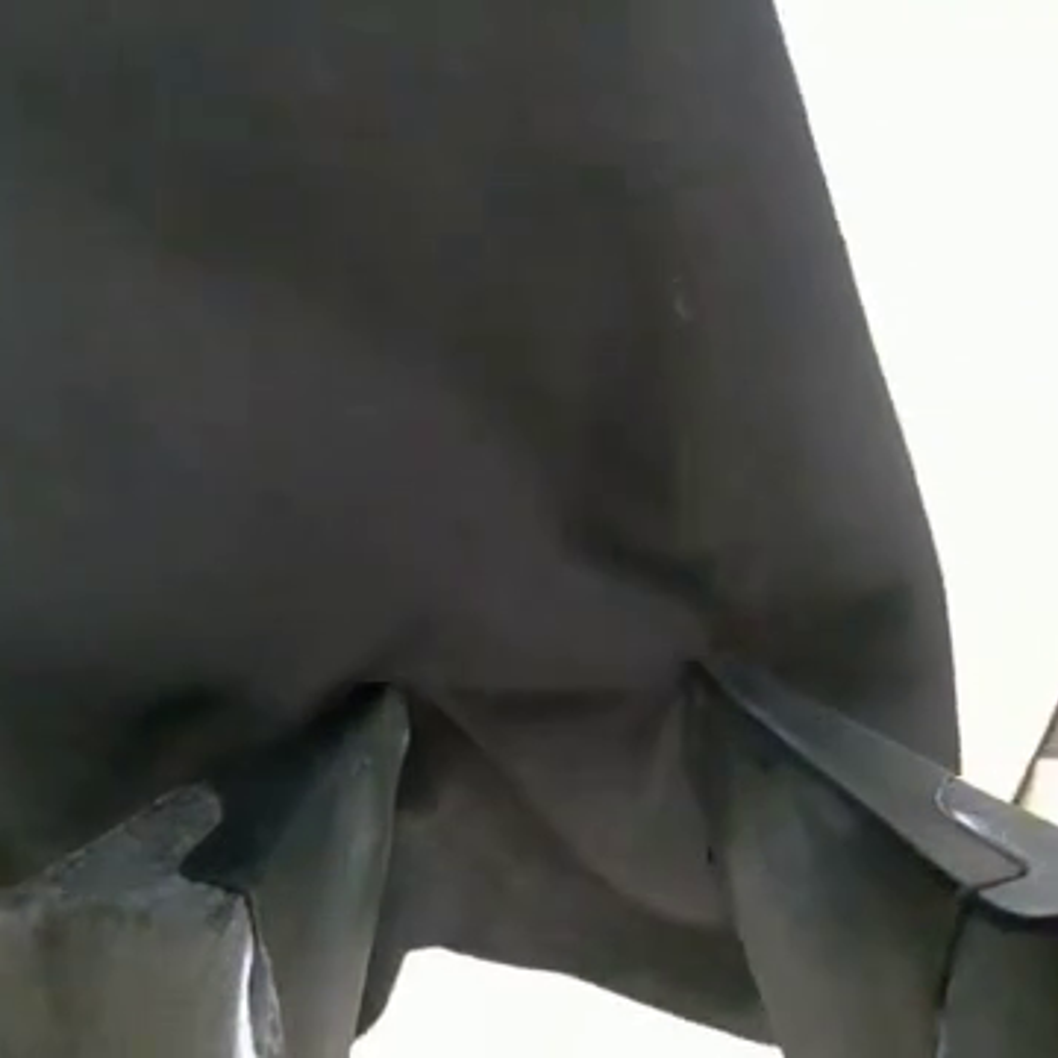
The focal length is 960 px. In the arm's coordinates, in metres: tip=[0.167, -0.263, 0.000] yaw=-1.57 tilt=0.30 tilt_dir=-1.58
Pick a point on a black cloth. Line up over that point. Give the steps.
Black cloth: at (524, 747)
Where the gripper would land: (534, 704)
Error right in the picture ≈ -0.003 m
Error up in the picture ≈ -0.004 m
Picture right, in the arm's axes = (cos(yaw), sin(yaw)) = (cos(-1.57), sin(-1.57)) = (0.001, -1.000)
Picture up, in the arm's axes = (-sin(yaw), cos(yaw)) = (1.000, 0.001)
Move = error right * picture right + error up * picture up = -0.003 * (0.001, -1.000) + (-0.004) * (1.000, 0.001) = (-0.004, 0.003) m
Target = tip + move = (0.167, -0.263) + (-0.004, 0.003) = (0.163, -0.260) m
Length of the move = sqrt((-0.004)^2 + 0.003^2) = 0.005 m
Lined up before the move (within 0.02 m)? 0.005 < 0.02, so yes
